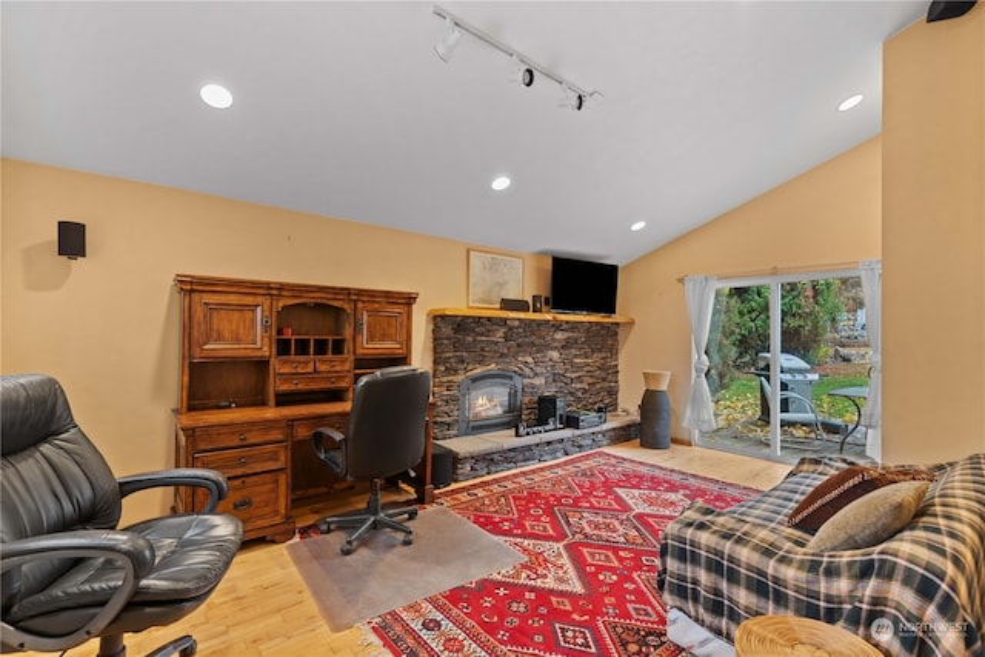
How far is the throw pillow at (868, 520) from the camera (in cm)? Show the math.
Edge pixels: (807, 547), (930, 485)
Physical span ≈ 45.0 cm
Span in the image = √((930 − 807)² + (547 − 485)²) = 138 px
Focal length ≈ 430 px
Distance = focal length × physical span ÷ span in the image = 430 × 45.0 ÷ 138 = 140.2 cm
